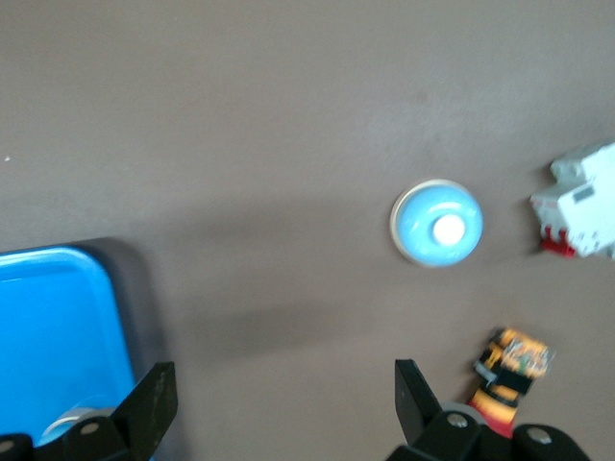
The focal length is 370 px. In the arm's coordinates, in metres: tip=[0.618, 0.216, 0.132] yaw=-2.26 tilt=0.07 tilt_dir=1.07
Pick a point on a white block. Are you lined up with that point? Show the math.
White block: pixel (586, 200)
Going straight down, the gripper lands at: (306, 284)
Error right in the picture ~ 0.191 m
Error up in the picture ~ 0.067 m
Picture right, in the arm's axes = (cos(yaw), sin(yaw)) = (cos(-2.26), sin(-2.26)) = (-0.636, -0.772)
Picture up, in the arm's axes = (-sin(yaw), cos(yaw)) = (0.772, -0.636)
Move = error right * picture right + error up * picture up = 0.191 * (-0.636, -0.772) + 0.067 * (0.772, -0.636) = (-0.070, -0.190) m
New position = tip + move = (0.618, 0.216) + (-0.070, -0.190) = (0.548, 0.026) m
Length of the move = sqrt((-0.070)**2 + (-0.190)**2) = 0.202 m
Lined up (within 0.02 m)? 0.202 >= 0.02, so no
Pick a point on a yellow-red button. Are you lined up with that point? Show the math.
Yellow-red button: pixel (509, 361)
Going straight down, the gripper lands at: (306, 284)
Error right in the picture ~ 0.152 m
Error up in the picture ~ -0.052 m
Picture right, in the arm's axes = (cos(yaw), sin(yaw)) = (cos(-2.26), sin(-2.26)) = (-0.636, -0.772)
Picture up, in the arm's axes = (-sin(yaw), cos(yaw)) = (0.772, -0.636)
Move = error right * picture right + error up * picture up = 0.152 * (-0.636, -0.772) + (-0.052) * (0.772, -0.636) = (-0.137, -0.084) m
New position = tip + move = (0.618, 0.216) + (-0.137, -0.084) = (0.481, 0.132) m
Length of the move = sqrt((-0.137)**2 + (-0.084)**2) = 0.161 m
Lined up (within 0.02 m)? 0.161 >= 0.02, so no
